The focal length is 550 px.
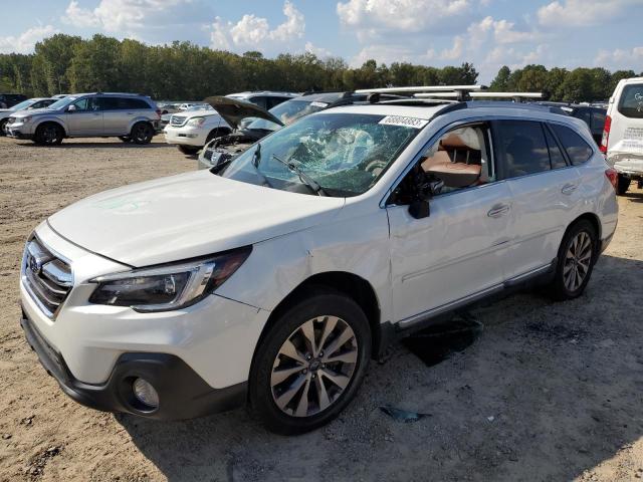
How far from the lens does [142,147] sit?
1919cm

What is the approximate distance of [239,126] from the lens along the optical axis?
748 cm

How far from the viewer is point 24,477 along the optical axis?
2643mm

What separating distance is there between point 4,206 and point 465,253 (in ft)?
25.5

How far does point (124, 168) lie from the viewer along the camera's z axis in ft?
43.5

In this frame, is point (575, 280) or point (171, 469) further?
point (575, 280)

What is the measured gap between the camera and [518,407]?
3.30 m

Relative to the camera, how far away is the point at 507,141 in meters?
4.07

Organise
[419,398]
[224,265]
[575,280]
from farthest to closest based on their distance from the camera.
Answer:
[575,280] → [419,398] → [224,265]

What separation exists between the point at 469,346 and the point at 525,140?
166 centimetres

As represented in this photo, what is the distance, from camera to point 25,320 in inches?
120

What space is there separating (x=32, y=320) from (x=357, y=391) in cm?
182

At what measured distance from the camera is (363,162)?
11.3 ft

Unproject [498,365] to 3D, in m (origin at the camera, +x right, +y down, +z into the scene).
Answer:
(1.24, 0.86, 3.80)

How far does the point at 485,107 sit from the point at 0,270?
15.8 feet

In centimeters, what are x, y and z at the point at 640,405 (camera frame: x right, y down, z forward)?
(196, 101, 336)

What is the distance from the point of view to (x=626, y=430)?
310cm

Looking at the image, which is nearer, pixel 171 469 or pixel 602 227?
pixel 171 469

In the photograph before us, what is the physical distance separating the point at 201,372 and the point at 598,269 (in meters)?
4.94

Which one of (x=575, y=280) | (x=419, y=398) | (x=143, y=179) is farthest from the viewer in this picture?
(x=143, y=179)

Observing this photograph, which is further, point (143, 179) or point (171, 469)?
point (143, 179)

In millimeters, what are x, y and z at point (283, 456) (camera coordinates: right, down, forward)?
(-196, 1119, 2834)

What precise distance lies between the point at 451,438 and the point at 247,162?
2322 mm
